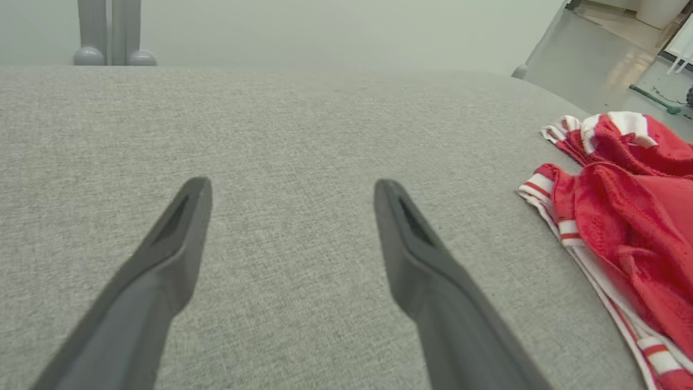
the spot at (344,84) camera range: 14.6 in
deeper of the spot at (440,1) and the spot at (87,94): The spot at (440,1)
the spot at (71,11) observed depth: 17.9 in
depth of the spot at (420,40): 32.5 in
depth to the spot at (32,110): 7.8 in
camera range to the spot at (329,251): 7.6 in
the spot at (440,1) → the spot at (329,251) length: 28.8 in
